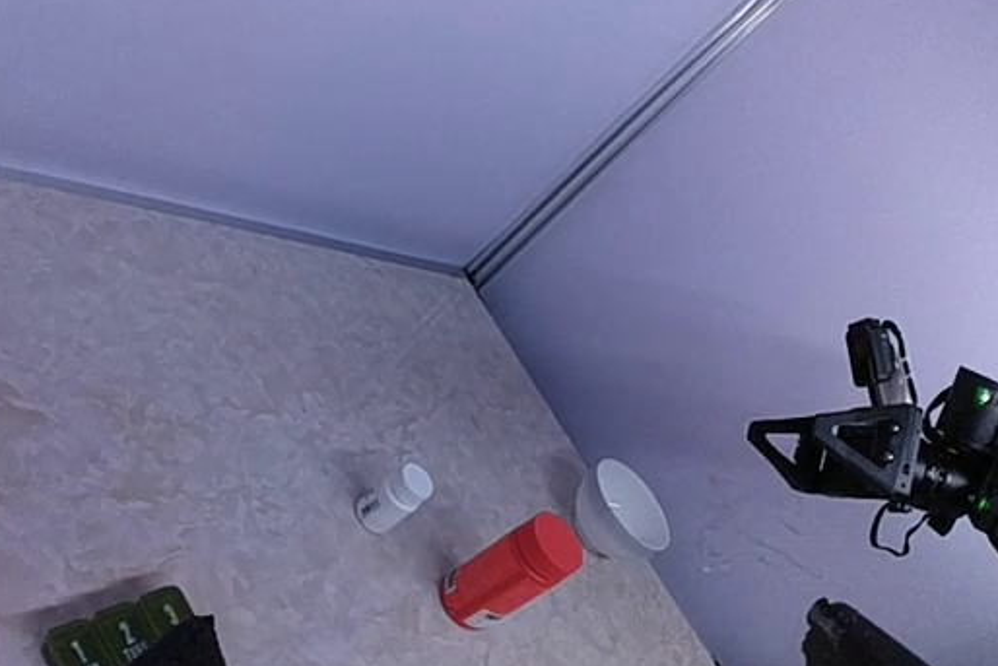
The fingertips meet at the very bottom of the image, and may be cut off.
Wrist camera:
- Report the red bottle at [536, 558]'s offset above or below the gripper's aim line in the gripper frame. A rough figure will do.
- The up/down move of the end effector in its own frame that lines it up with the red bottle at [536, 558] is 27 cm down.
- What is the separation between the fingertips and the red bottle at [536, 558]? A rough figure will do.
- The fingertips are 38 cm from the red bottle at [536, 558].
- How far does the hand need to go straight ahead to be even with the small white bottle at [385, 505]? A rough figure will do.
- 32 cm from the fingertips.
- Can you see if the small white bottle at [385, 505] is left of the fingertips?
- Yes
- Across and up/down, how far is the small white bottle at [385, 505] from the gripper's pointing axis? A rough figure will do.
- The alignment correction needed for the small white bottle at [385, 505] in the end effector's frame is 9 cm left and 25 cm down.
